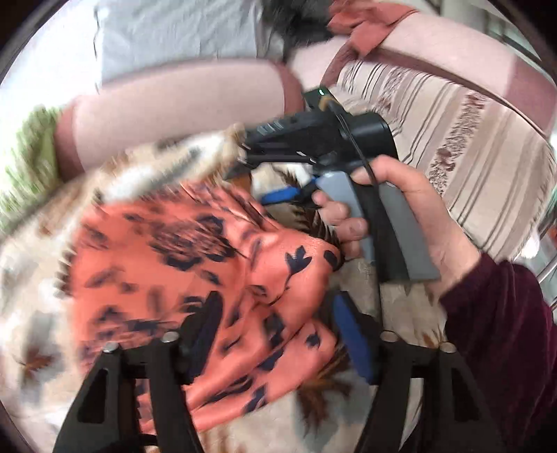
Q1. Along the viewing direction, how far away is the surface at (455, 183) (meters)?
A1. about 0.323 m

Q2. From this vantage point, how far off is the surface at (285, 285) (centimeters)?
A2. about 15.9 cm

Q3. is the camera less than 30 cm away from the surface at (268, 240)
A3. yes

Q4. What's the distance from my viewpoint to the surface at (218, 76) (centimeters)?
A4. about 45.9 cm

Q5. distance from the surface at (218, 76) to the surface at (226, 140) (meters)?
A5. about 0.248 m

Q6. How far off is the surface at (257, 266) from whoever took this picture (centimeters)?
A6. about 17.6 cm

